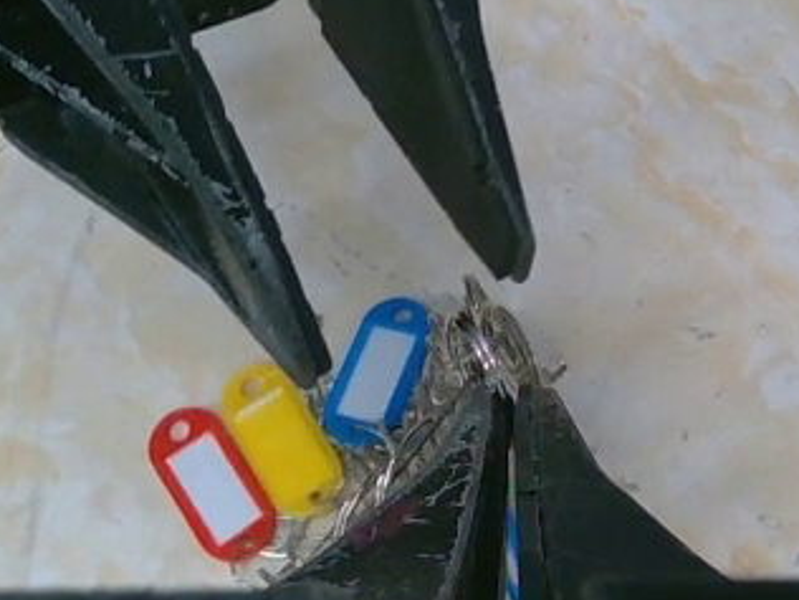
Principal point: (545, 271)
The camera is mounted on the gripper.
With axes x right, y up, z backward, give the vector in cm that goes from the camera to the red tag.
[-9.5, -6.0, -28.0]
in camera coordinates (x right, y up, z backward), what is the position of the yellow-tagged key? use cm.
[-7.8, -4.4, -28.4]
